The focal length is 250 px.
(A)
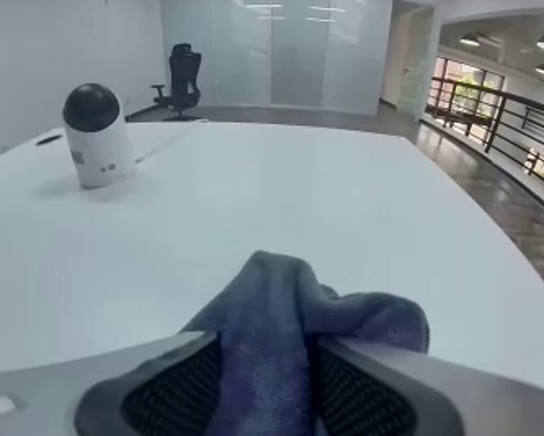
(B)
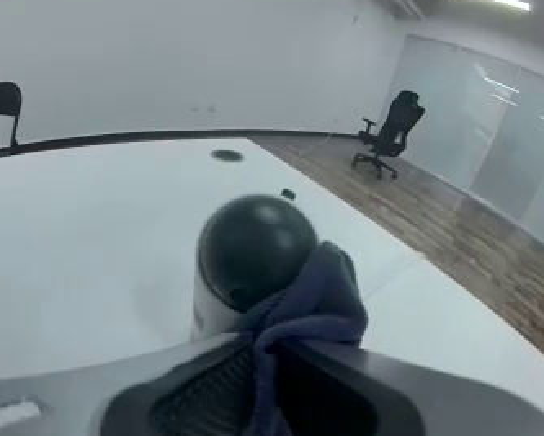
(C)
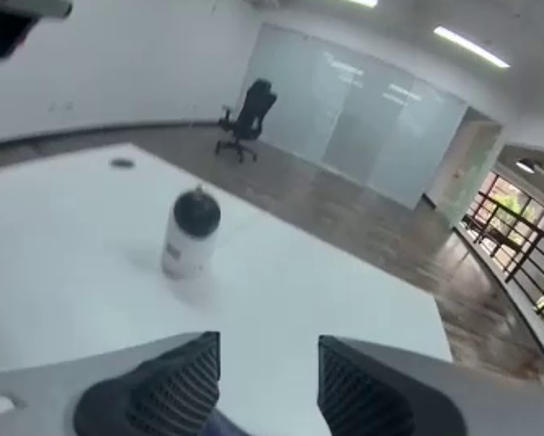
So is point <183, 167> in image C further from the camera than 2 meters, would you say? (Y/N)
Y
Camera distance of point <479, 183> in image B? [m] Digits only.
3.1
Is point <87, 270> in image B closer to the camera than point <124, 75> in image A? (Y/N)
Y
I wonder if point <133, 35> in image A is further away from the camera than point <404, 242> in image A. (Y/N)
Y
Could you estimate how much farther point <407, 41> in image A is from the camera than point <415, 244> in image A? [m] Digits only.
3.6
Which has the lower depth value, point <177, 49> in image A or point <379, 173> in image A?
point <379, 173> in image A
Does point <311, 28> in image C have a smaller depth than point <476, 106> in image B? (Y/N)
N
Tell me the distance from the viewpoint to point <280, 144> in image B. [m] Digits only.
3.1
